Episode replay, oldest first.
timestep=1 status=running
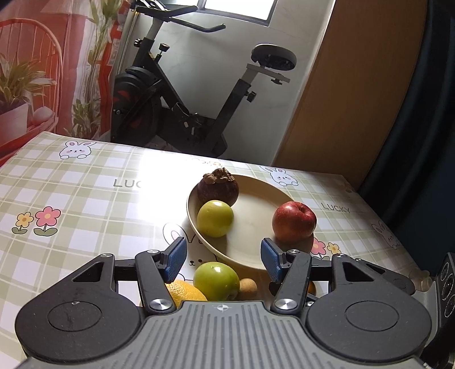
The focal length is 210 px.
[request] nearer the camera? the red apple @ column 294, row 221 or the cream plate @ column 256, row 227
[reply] red apple
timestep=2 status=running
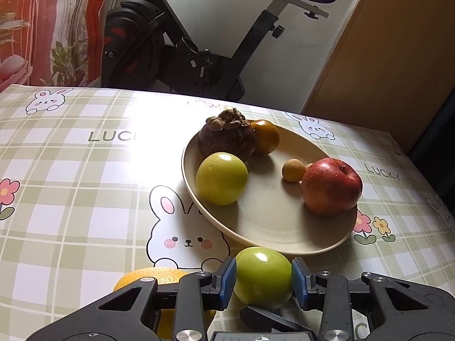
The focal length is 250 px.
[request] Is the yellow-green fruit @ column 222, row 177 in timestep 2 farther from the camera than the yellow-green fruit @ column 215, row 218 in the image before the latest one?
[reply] No
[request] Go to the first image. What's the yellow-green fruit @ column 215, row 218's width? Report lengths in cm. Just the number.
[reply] 4.5
